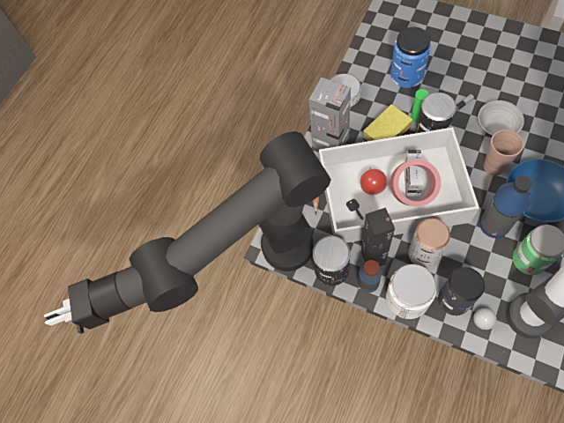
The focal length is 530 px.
**Question:** Let me know the depth of the can at [461, 291].
A: 458 mm
B: 980 mm
**Answer:** B: 980 mm

**Question:** How much extra depth does the spot at pixel [411, 117] have over the spot at pixel [557, 362]?
A: 249 mm
B: 1125 mm
C: 680 mm
D: 411 mm
**Answer:** A: 249 mm

**Question:** Depth of the bottle at [369, 276] from the viewer?
A: 1040 mm
B: 572 mm
**Answer:** A: 1040 mm

**Question:** Does the spot at pixel [152, 278] appear closer to the camera than the spot at pixel [374, 295] in this picture?
A: No
B: Yes
**Answer:** B: Yes

